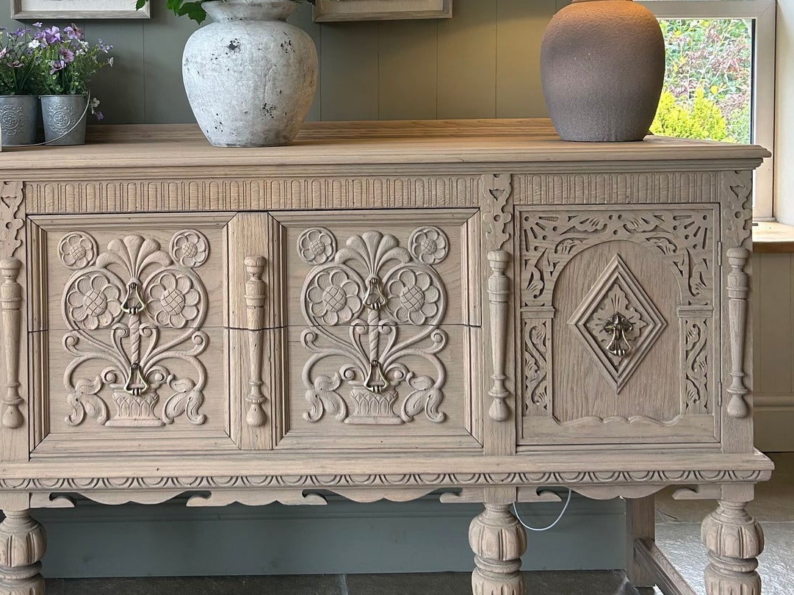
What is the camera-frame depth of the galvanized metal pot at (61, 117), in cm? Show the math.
Edge pixels: (64, 94), (64, 145)
Real span across the line of sight ≈ 12.1 cm
Span in pixels = 145 - 94 = 51 px
Focal length ≈ 950 px
Depth = focal length · real span / span in pixels = 950 · 12.1 / 51 = 225.4 cm
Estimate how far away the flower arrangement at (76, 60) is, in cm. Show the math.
Edge pixels: (34, 60), (113, 60)
Real span across the line of sight ≈ 18.9 cm
Span in pixels = 113 - 34 = 79 px
Depth = focal length · real span / span in pixels = 950 · 18.9 / 79 = 227.3 cm
